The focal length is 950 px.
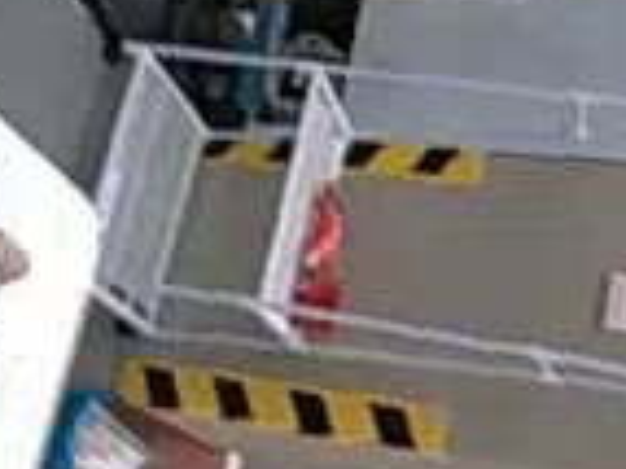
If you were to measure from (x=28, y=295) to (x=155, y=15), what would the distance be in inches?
68.65

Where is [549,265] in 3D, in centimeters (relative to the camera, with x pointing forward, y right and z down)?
(208.8, 51.7, 6.8)

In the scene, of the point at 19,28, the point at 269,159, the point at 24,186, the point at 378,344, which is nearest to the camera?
the point at 24,186

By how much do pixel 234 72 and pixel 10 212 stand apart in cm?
206.4

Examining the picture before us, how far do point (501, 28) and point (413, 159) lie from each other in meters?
0.42

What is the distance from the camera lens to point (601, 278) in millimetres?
2045

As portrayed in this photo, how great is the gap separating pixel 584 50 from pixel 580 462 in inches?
39.00

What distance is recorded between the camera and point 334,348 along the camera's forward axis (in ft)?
6.71

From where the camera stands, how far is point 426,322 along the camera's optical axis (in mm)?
2110

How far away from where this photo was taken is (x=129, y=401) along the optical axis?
2267 millimetres

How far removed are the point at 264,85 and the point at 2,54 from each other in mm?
861

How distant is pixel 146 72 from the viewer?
6.968 feet

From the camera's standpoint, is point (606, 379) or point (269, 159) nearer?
point (606, 379)

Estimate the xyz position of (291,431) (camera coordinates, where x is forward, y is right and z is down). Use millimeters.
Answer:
(2126, -50, 443)

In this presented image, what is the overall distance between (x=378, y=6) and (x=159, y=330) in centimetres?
102.2

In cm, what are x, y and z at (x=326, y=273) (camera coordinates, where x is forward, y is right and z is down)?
(201.3, 2.7, 8.4)

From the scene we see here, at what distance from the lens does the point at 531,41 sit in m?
2.35

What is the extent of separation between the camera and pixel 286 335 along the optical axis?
199.6cm

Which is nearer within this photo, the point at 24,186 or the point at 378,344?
the point at 24,186

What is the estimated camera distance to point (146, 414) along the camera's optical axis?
250.7 cm

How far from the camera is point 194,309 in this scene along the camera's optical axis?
223.9 cm

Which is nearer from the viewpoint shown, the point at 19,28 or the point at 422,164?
the point at 19,28

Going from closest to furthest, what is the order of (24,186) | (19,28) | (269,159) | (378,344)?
(24,186), (19,28), (378,344), (269,159)
